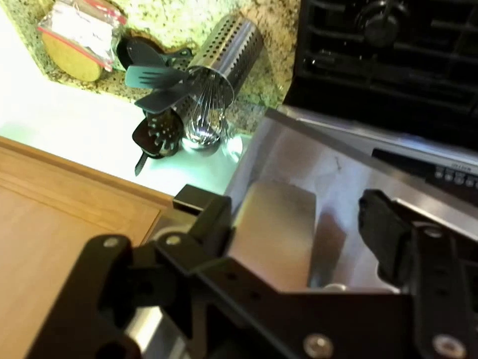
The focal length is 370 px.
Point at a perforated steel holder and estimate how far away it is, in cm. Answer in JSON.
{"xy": [229, 51], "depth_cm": 76.7}
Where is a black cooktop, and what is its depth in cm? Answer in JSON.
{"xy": [424, 68], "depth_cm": 73.9}
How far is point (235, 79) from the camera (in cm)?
77.1
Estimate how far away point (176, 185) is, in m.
0.918
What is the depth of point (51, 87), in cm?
117.2
